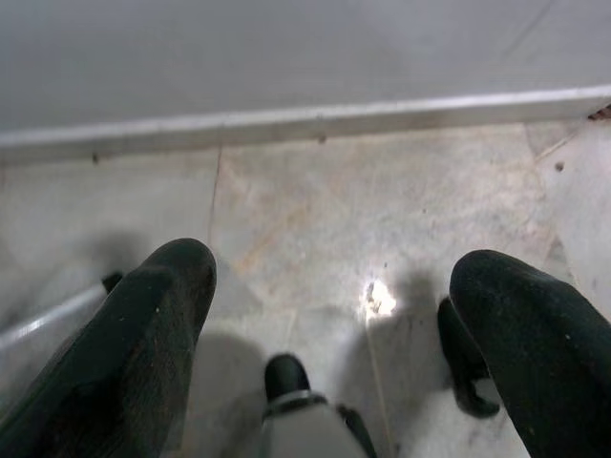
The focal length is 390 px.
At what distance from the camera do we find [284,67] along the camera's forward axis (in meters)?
0.47

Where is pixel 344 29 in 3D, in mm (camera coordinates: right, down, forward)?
(38, -218, 411)

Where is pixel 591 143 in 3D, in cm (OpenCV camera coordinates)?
(52.7, -16.4, 71.3)

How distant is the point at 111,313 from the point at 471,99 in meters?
0.66

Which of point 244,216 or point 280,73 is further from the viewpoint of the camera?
point 244,216

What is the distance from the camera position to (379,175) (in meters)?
0.68

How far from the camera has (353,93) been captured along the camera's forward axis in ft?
1.83

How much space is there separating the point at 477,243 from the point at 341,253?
0.24m

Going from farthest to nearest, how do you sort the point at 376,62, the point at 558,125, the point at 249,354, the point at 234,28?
the point at 558,125 → the point at 249,354 → the point at 376,62 → the point at 234,28

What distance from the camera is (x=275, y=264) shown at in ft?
2.13

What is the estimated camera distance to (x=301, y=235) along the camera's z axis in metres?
0.66

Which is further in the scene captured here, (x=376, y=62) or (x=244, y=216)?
(x=244, y=216)

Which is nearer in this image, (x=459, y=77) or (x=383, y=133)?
(x=459, y=77)

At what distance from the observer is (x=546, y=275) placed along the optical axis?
0.08m

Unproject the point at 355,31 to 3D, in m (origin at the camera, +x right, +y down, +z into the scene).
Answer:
(0.051, -0.218, 0.418)

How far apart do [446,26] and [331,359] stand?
0.50 metres

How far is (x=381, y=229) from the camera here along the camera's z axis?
2.185ft

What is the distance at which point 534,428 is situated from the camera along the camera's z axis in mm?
72

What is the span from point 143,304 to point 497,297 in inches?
2.75

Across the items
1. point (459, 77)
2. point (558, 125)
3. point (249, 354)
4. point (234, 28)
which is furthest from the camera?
point (558, 125)

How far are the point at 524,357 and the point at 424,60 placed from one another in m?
0.49

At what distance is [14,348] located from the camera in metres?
0.60

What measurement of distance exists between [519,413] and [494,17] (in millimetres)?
464
